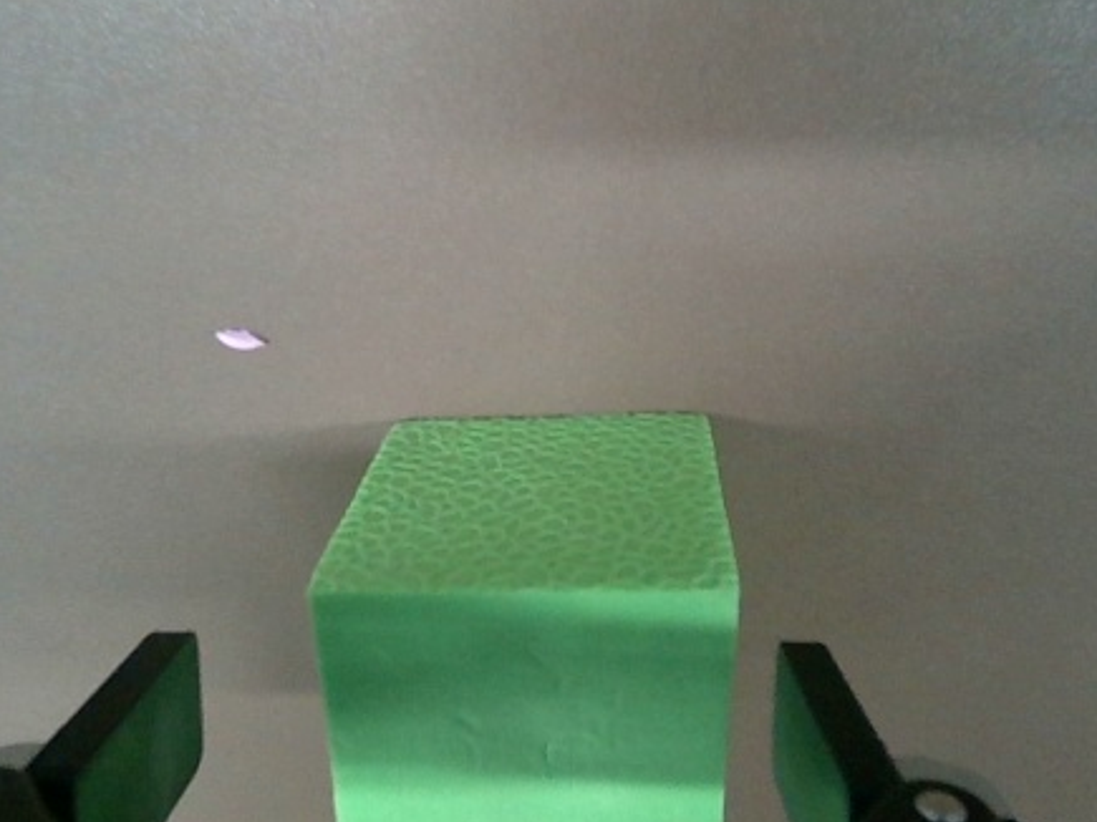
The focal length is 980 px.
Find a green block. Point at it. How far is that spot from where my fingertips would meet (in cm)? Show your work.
Where the fingertips would meet: at (488, 690), depth ≈ 16.4 cm
Green block: at (523, 593), depth ≈ 12.9 cm
Forward = object depth - fingertip depth = 12.9 - 16.4 = -3.5 cm
Right of the fingertips ≈ 0.7 cm
Down from the fingertips ≈ -2.6 cm
Straight-line distance = sqrt(forward^2 + right^2 + down^2) = sqrt((-3.5)^2 + 0.7^2 + (-2.6)^2) = 4.4 cm
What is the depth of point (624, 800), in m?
0.138
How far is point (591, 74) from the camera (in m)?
0.167
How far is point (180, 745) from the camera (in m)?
0.144
